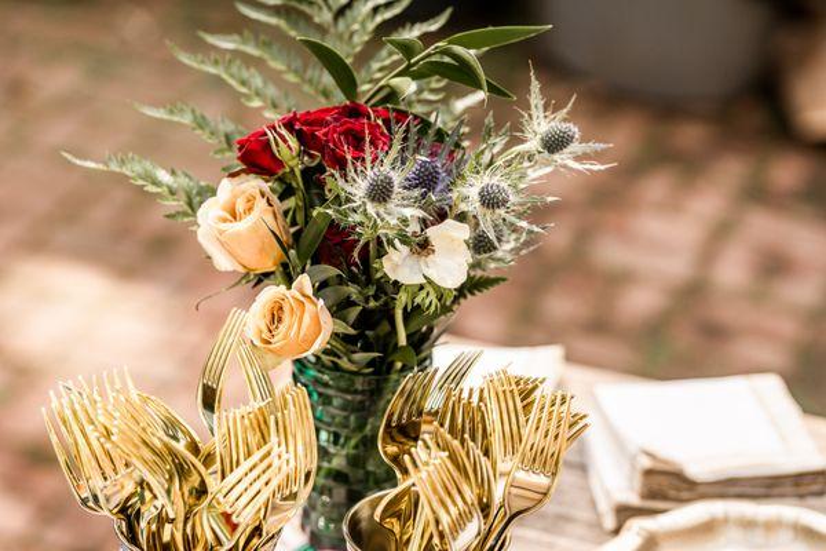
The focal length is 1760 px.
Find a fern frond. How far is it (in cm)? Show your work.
Pixel: (156, 182)
Opposite edges: (64, 152), (205, 200)
Span in pixels = √((205 − 64)² + (200 − 152)²) = 149 px
Actual span ≈ 9.4 cm
Depth = focal length × actual span / span in pixels = 1760 × 9.4 / 149 = 111.0 cm
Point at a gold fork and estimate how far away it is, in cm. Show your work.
Pixel: (299, 453)
Opposite edges: (280, 529), (300, 387)
Span in pixels = √((300 − 280)² + (529 − 387)²) = 143 px
Actual span ≈ 8.2 cm
Depth = focal length × actual span / span in pixels = 1760 × 8.2 / 143 = 100.9 cm
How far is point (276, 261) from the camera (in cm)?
104.9
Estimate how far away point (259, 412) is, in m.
1.023
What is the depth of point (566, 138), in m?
1.028
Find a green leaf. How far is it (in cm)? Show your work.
Pixel: (494, 36)
Opposite edges: (445, 42), (549, 28)
Span in pixels = √((549 − 445)² + (42 − 28)²) = 105 px
Actual span ≈ 6.5 cm
Depth = focal length × actual span / span in pixels = 1760 × 6.5 / 105 = 109.0 cm
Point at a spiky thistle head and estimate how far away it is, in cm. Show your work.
Pixel: (375, 194)
Opposite edges: (351, 226), (402, 135)
Span in pixels = √((402 − 351)² + (226 − 135)²) = 104 px
Actual span ≈ 5.9 cm
Depth = focal length × actual span / span in pixels = 1760 × 5.9 / 104 = 99.8 cm
